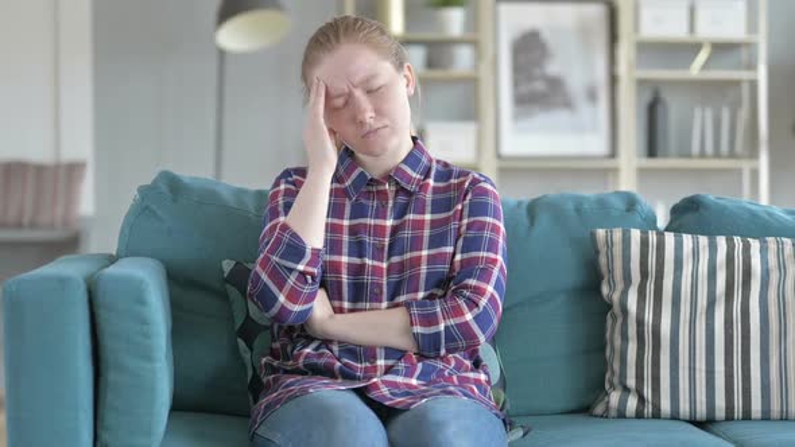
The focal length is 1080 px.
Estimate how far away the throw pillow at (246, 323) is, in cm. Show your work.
Edge pixels: (226, 259), (256, 402)
Actual size ≈ 27.5 cm
Size in the image = √((256 - 226)² + (402 - 259)²) = 146 px
Distance from the camera = focal length × actual size / size in the image = 1080 × 27.5 / 146 = 203.4 cm
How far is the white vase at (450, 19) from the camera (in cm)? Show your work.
Edge pixels: (435, 19), (465, 19)
Actual size ≈ 13.2 cm
Size in the image = 465 - 435 = 30 px
Distance from the camera = focal length × actual size / size in the image = 1080 × 13.2 / 30 = 475.2 cm
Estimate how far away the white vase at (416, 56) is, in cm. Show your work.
Edge pixels: (417, 43), (417, 72)
Actual size ≈ 12.9 cm
Size in the image = 72 - 43 = 29 px
Distance from the camera = focal length × actual size / size in the image = 1080 × 12.9 / 29 = 480.4 cm
